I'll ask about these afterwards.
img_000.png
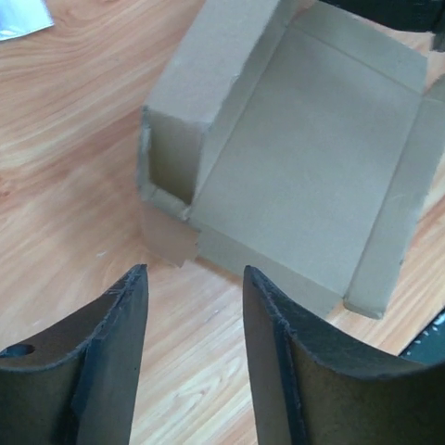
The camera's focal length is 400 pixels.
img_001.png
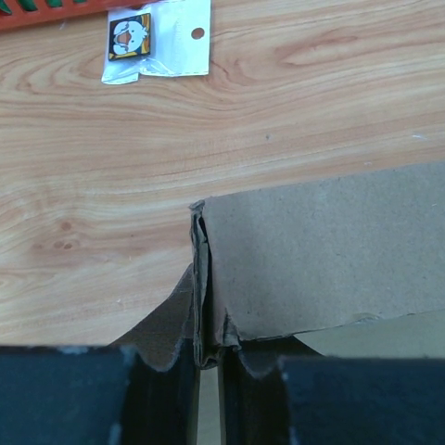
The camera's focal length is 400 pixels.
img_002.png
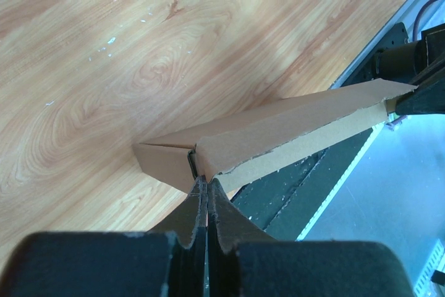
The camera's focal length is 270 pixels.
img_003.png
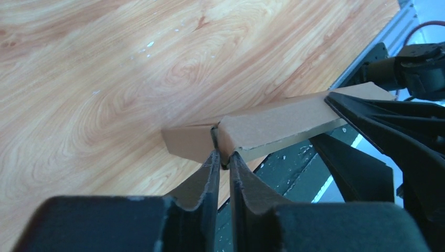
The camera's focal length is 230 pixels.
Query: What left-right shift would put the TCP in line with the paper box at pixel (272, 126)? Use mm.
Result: right 33
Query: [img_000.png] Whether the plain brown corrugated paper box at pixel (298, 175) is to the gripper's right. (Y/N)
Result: Y.
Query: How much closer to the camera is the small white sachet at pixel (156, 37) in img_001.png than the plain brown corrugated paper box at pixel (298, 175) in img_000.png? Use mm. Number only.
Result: 81
